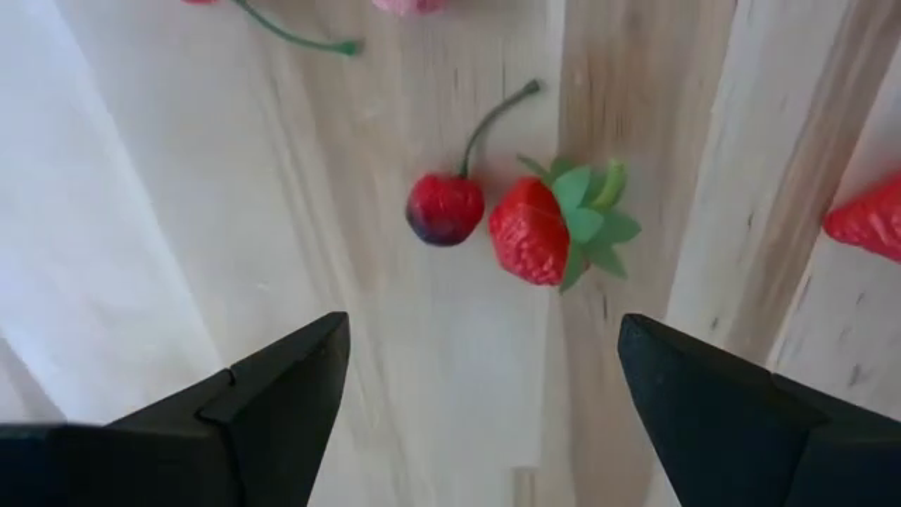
Would moving the gripper to the right take it toward the red strawberry at x=535, y=231?
=> yes
In camera terms, the target is the red strawberry at x=535, y=231: what left/right, up/down and forward/back move should the dark red cherry at x=446, y=209 make to get there? (Unit: inches)
=> right by 1.0 inches, down by 0.3 inches, back by 0.2 inches
